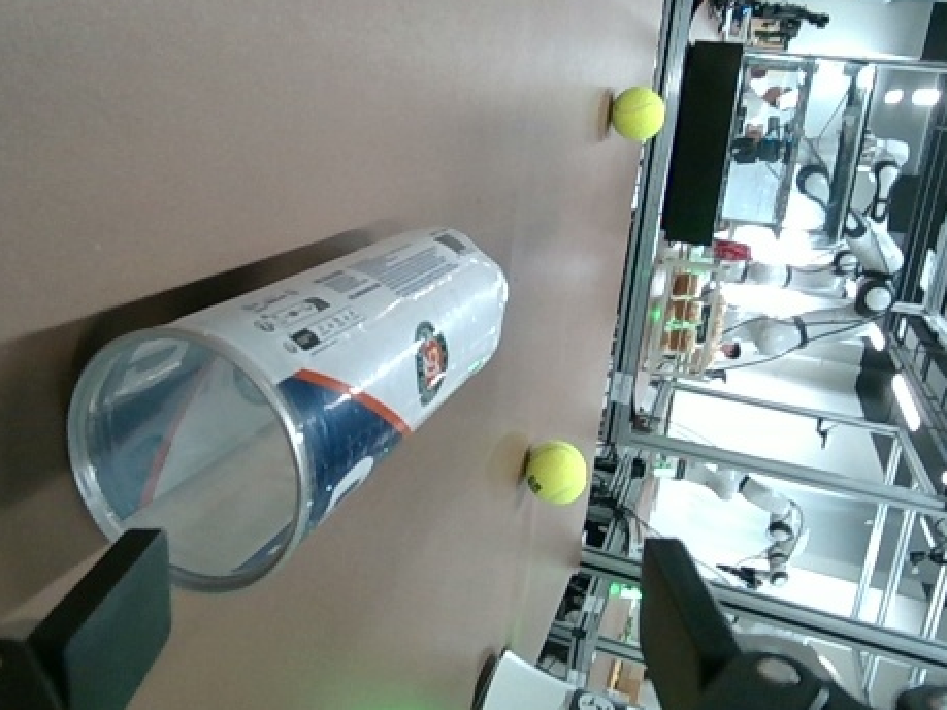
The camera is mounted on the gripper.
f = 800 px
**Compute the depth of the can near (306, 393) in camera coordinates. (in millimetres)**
About 218 mm from the camera.

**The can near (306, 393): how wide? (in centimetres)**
Somewhere near 7.2 cm.

